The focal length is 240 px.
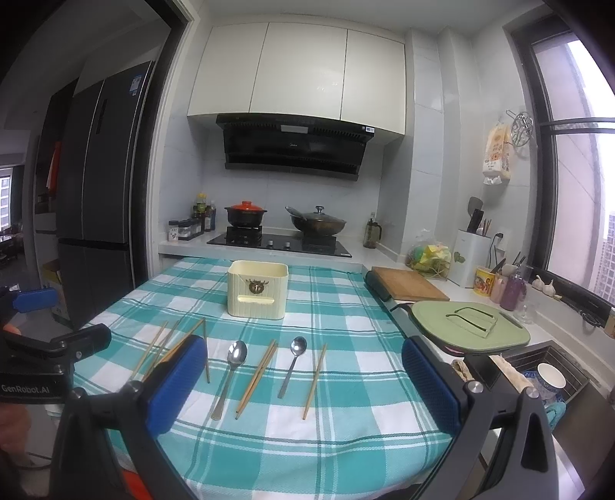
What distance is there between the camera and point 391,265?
1.108 m

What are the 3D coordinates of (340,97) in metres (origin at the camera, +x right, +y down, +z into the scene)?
(0.202, -0.912, 1.032)

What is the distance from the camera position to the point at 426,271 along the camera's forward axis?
3.338ft

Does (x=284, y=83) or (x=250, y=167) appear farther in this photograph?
(x=250, y=167)

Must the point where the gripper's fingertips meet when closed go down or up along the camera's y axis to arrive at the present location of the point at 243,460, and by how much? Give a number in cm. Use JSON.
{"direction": "down", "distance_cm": 22.1}

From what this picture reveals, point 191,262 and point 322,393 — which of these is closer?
point 322,393

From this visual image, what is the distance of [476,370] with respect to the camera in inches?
12.25

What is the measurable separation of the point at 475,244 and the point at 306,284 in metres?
0.751

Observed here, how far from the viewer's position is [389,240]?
51.36 inches

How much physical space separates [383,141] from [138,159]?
56.41 inches

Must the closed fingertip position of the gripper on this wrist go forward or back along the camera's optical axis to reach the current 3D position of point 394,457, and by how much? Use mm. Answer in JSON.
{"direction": "forward", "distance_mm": 108}

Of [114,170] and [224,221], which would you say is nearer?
[114,170]

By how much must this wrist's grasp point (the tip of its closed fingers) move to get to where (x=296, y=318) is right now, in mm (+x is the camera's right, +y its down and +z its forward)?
(-19, 109, 518)

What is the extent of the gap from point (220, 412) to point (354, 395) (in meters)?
0.237

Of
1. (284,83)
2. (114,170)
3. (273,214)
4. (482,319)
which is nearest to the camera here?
(482,319)

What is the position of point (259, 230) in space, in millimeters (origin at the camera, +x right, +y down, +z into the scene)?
(-256, -208, 1358)

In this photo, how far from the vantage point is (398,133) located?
1092 mm

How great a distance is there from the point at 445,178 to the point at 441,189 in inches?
2.72

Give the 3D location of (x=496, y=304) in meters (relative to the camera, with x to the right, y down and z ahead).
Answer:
(0.766, 0.153, 0.698)

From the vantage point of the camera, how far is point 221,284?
2.661 feet

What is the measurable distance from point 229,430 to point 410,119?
4.755ft

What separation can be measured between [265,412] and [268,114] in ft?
4.209

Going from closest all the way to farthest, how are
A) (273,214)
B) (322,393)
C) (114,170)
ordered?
(322,393) → (114,170) → (273,214)

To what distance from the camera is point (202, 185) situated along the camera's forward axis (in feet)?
4.895

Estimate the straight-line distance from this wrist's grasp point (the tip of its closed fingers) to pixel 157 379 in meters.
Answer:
0.082

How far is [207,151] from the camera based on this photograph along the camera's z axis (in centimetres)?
143.2

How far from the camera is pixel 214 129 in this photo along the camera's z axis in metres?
1.360
